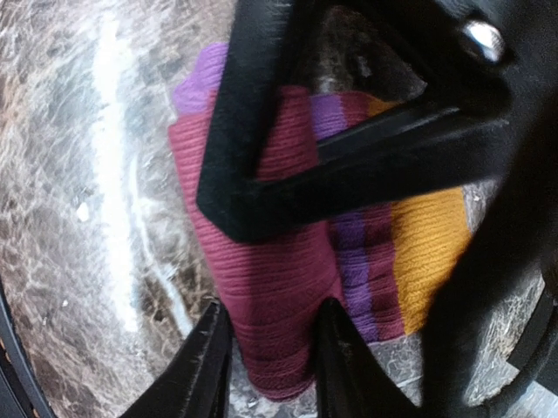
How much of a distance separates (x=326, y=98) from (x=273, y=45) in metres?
0.05

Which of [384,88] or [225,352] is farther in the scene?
[384,88]

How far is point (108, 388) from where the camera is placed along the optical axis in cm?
9.1

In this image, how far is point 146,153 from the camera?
0.08m

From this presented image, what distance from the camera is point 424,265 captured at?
0.09 metres

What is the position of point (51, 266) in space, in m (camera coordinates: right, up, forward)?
(-0.073, -0.019, 0.081)

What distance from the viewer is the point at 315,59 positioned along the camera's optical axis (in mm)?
89

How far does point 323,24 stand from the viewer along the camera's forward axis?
0.09 meters

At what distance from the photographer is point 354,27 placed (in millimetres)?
90

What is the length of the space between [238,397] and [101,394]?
0.185ft

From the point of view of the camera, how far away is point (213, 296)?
9.5 cm

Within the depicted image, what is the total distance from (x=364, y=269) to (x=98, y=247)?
0.275 feet

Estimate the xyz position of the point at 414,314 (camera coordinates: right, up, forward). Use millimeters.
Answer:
(49, -35, 89)

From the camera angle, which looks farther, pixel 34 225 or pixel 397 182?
pixel 34 225

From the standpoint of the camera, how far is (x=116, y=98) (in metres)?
0.08

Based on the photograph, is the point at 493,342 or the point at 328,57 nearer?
the point at 328,57

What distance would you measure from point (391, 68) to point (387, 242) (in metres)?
0.06

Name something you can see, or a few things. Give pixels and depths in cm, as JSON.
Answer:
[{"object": "magenta-pink sock", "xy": [279, 261], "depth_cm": 7.0}]
